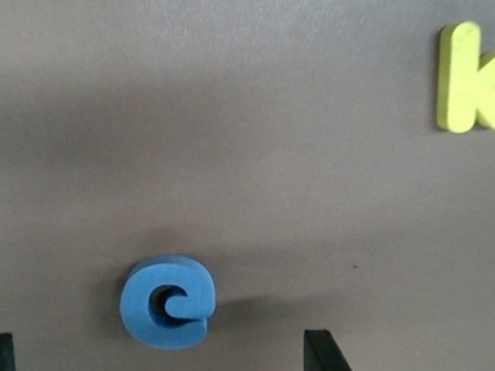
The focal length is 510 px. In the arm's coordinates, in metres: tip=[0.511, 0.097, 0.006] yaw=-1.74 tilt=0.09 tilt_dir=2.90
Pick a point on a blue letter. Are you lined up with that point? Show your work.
Blue letter: at (167, 301)
Where the gripper would land: (160, 334)
Offset right in the image ≈ 0.002 m
Offset up in the image ≈ 0.012 m
Image right, in the arm's axes = (cos(yaw), sin(yaw)) = (cos(-1.74), sin(-1.74)) = (-0.168, -0.986)
Image up, in the arm's axes = (-sin(yaw), cos(yaw)) = (0.986, -0.168)
Move = offset right × image right + offset up × image up = 0.002 × (-0.168, -0.986) + 0.012 × (0.986, -0.168) = (0.011, -0.004) m
Goal = tip + move = (0.511, 0.097) + (0.011, -0.004) = (0.522, 0.093) m
Distance to move = √(0.011² + (-0.004)²) = 0.012 m
Lined up (within 0.02 m)? 0.012 < 0.02, so yes
